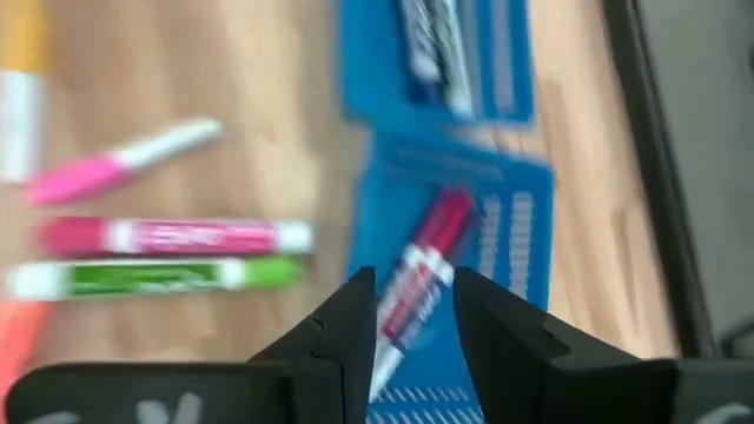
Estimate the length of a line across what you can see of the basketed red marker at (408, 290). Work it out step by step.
Physical span ≈ 3.0 cm
Edge pixels: (390, 282), (435, 303)
Apparent span = √((435 − 390)² + (303 − 282)²) = 50 px
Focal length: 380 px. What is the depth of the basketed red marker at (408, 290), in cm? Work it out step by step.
Distance from the camera = focal length × physical span ÷ apparent span = 380 × 3.0 ÷ 50 = 22.8 cm
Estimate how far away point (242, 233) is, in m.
0.20
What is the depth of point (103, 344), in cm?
18.3
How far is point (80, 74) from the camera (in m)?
0.19
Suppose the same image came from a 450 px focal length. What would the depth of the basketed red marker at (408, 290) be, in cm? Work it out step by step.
Distance from the camera = focal length × physical span ÷ apparent span = 450 × 3.0 ÷ 50 = 27.0 cm
